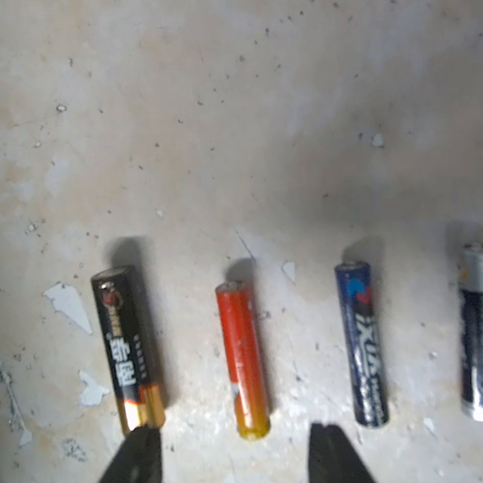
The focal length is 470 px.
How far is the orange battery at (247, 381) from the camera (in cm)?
12.9
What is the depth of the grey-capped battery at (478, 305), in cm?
11.6
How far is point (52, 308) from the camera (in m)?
0.167
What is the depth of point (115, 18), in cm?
15.0
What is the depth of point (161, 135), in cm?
14.9
